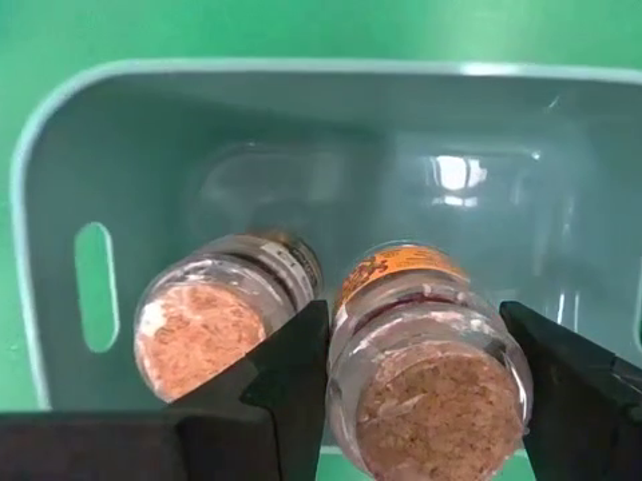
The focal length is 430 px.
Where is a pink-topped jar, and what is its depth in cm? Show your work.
Location: (430, 361)
Opposite edges: (328, 362), (526, 362)
Size in pixels = 526 − 328 = 198 px
Physical size ≈ 3.7 cm
Depth = focal length × physical size ÷ size in pixels = 430 × 3.7 ÷ 198 = 8.0 cm
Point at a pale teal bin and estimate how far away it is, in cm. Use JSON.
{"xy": [55, 174], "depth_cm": 9.6}
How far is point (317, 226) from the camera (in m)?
0.149
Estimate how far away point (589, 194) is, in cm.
14.0
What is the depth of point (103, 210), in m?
0.111
